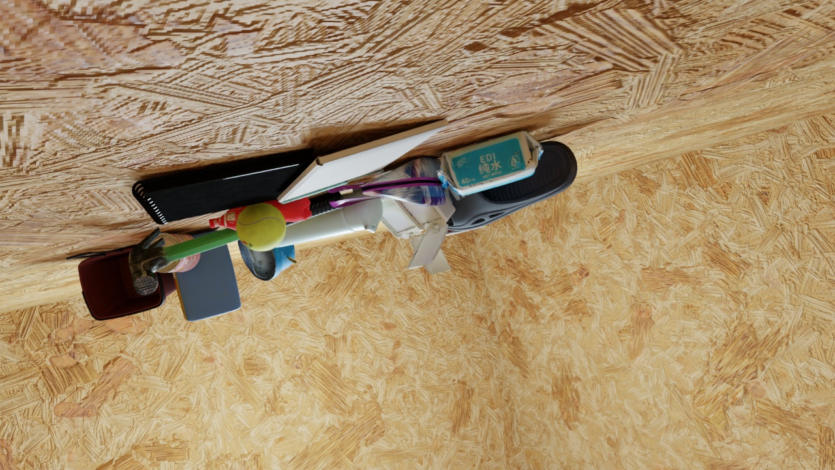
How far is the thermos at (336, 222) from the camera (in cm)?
100.1
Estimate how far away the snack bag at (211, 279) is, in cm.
115.6
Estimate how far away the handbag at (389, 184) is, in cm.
87.2
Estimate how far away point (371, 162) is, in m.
0.661
